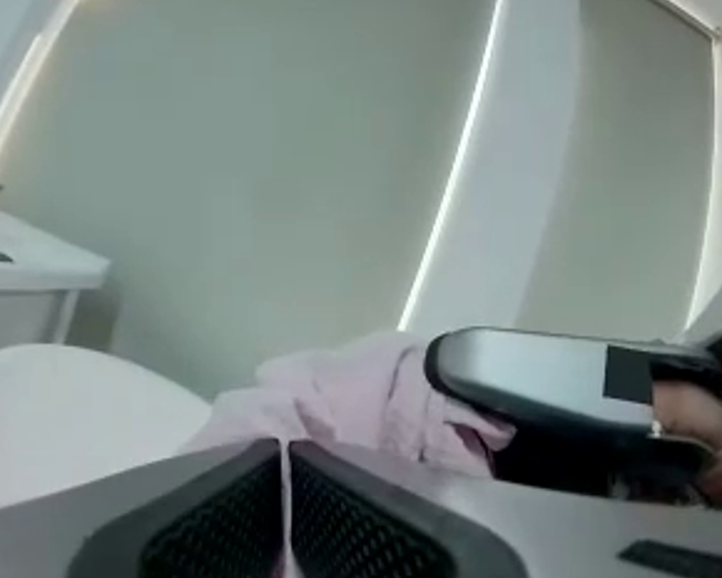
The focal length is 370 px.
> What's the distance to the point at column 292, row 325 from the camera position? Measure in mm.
Around 1016mm.
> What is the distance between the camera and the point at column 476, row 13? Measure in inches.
That's 42.5in.
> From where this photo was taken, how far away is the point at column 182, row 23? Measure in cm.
Somewhere near 97.9cm.
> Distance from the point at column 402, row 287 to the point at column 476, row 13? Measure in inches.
Best guess: 37.4in.
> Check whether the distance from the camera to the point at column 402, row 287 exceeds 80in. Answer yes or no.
No.
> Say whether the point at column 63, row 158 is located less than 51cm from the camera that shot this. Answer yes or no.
No.
